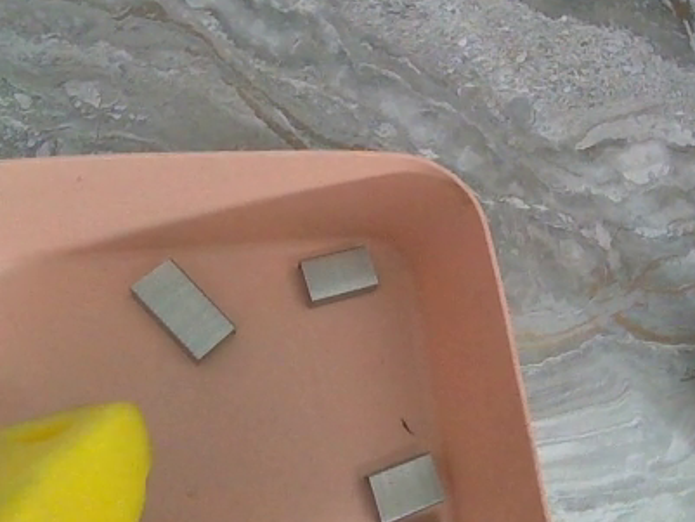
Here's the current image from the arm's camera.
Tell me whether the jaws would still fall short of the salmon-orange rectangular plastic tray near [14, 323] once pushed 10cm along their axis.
No
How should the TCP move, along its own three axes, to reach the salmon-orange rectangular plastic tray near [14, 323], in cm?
left: 10.8, down: 3.0, forward: 6.5
